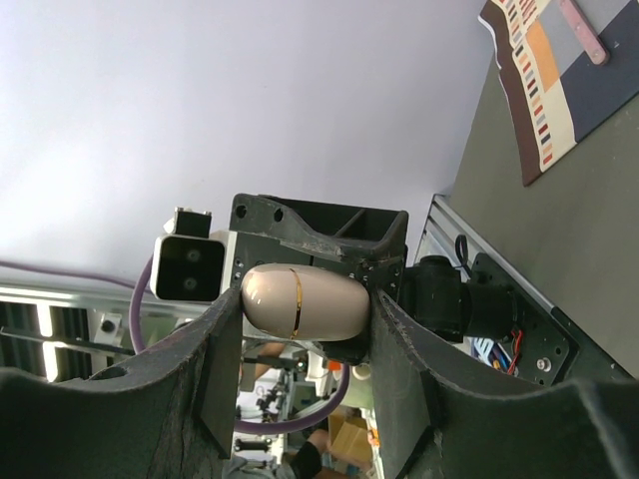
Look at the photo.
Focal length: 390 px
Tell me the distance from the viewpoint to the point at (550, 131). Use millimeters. 425 mm
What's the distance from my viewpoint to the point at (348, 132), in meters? 0.655 m
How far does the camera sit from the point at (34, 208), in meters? 0.667 m
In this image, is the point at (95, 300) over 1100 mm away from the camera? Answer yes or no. No
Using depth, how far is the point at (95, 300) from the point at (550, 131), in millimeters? 767 mm
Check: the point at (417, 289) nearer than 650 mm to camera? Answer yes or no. Yes
